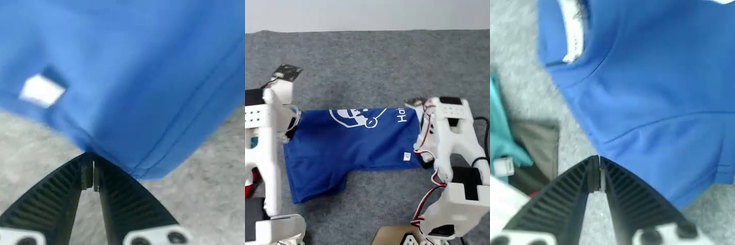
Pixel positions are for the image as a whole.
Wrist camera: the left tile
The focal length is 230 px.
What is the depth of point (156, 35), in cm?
9.8
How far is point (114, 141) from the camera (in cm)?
12.8
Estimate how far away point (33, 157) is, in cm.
15.2
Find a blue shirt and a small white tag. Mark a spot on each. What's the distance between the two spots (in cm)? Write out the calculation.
Blue shirt: pixel (134, 71), depth ≈ 10.4 cm
Small white tag: pixel (41, 91), depth ≈ 11.8 cm
Difference in the image plane ≈ 4.7 cm
Depth difference = 11.8 - 10.4 = 1.4 cm
Straight-line distance = sqrt(difference in the image plane^2 + depth difference^2) = sqrt(4.7^2 + 1.4^2) = 4.9 cm
